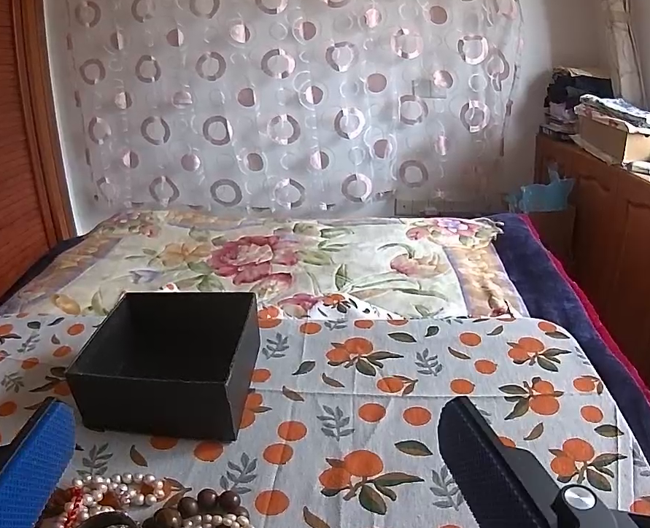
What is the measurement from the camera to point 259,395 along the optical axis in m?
0.352

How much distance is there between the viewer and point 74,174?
7.116 ft

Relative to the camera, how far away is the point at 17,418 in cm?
30.6

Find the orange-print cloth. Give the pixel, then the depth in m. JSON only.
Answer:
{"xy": [405, 442], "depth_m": 0.303}

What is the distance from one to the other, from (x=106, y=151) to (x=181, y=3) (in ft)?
2.885

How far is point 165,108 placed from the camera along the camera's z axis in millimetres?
2052

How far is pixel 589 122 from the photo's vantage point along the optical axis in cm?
160.0

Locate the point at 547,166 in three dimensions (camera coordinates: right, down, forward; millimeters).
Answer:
(1109, -475, 1989)

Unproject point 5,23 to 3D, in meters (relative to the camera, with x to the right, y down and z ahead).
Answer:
(-0.923, -0.749, 0.954)

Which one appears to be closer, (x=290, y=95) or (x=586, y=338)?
(x=586, y=338)

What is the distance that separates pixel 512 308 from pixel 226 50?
171.8cm

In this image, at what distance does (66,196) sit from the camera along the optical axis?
217.2cm

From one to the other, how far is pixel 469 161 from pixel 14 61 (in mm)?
1978

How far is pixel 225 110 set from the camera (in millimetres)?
2063

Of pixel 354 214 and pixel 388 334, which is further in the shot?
pixel 354 214

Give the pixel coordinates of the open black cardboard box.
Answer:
(168, 373)

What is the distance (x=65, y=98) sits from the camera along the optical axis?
1.997 meters

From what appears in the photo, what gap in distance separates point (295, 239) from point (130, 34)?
147.6cm

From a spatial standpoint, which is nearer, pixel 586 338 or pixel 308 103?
pixel 586 338
